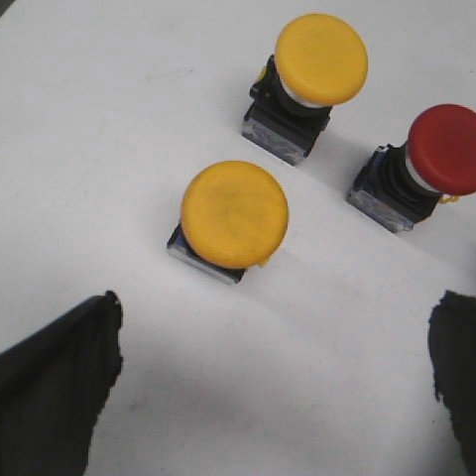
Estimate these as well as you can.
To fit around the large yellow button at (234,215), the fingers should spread 4 centimetres.
